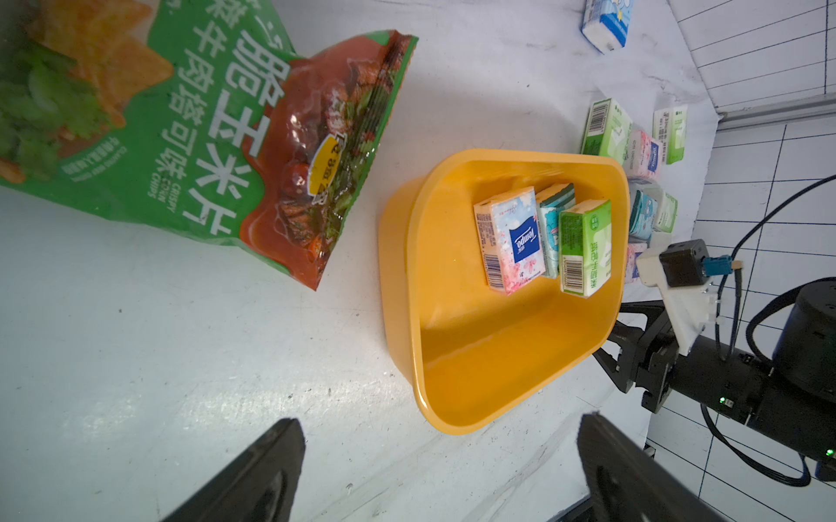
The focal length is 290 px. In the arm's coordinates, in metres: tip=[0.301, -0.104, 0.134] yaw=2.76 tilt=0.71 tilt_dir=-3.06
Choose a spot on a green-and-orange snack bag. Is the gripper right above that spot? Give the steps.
Green-and-orange snack bag: pixel (226, 135)
Going straight down, the gripper lands at: (320, 321)
Error right in the picture ~ -0.043 m
Error up in the picture ~ 0.091 m
Picture right, in the arm's axes = (cos(yaw), sin(yaw)) = (cos(2.76), sin(2.76)) = (-0.928, 0.372)
Picture up, in the arm's axes = (-sin(yaw), cos(yaw)) = (-0.372, -0.928)
Move = error right * picture right + error up * picture up = -0.043 * (-0.928, 0.372) + 0.091 * (-0.372, -0.928) = (0.006, -0.100) m
New position = tip + move = (0.301, -0.104) + (0.006, -0.100) = (0.307, -0.204) m
Length of the move = sqrt(0.006**2 + (-0.100)**2) = 0.100 m
Lined up (within 0.02 m)? 0.100 >= 0.02, so no
